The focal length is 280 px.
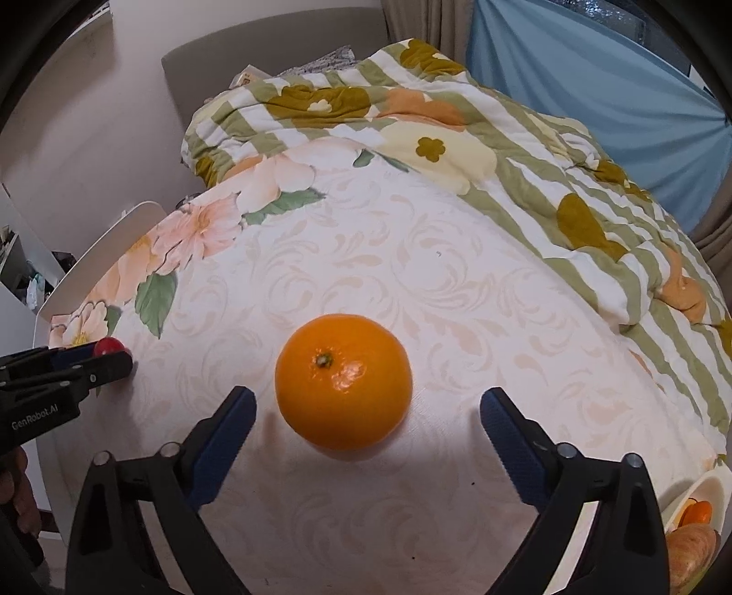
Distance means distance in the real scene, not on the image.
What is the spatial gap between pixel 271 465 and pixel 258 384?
45mm

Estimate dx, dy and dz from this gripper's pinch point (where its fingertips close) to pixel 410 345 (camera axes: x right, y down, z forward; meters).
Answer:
(0.022, -0.019, 0.021)

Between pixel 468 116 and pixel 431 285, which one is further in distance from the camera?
pixel 468 116

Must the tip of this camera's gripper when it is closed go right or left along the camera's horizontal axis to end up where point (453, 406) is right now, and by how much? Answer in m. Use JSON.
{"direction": "right", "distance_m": 0.043}

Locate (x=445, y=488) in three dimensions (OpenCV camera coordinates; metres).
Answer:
(0.038, 0.084, 0.112)

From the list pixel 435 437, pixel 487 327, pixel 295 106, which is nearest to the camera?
pixel 435 437

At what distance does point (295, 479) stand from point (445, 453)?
7.4 cm

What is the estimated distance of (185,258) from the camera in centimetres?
19.5

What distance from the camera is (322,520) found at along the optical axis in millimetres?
107

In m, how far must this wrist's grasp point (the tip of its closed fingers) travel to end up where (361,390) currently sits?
0.035

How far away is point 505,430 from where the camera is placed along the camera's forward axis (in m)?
0.084

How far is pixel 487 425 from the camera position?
103mm

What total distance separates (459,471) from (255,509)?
0.104 m

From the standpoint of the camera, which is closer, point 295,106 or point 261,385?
point 261,385

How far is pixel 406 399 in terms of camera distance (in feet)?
0.351

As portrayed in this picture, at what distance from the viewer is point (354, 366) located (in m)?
0.098

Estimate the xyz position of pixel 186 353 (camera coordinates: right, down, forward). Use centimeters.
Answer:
(-11.7, 2.6, 15.4)

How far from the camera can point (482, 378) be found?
0.138 m

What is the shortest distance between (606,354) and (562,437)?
0.070 metres

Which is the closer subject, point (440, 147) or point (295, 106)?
point (440, 147)

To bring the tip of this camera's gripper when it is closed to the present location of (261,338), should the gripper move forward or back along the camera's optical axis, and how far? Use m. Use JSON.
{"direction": "forward", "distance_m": 0.027}

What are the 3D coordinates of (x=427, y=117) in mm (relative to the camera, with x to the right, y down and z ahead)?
(163, -531, 616)

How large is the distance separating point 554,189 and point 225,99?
3.165ft

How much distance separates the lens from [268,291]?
0.566ft

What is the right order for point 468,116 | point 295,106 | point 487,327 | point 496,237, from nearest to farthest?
point 487,327 < point 496,237 < point 468,116 < point 295,106

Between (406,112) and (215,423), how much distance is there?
820 millimetres

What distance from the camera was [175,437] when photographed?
12.7 centimetres
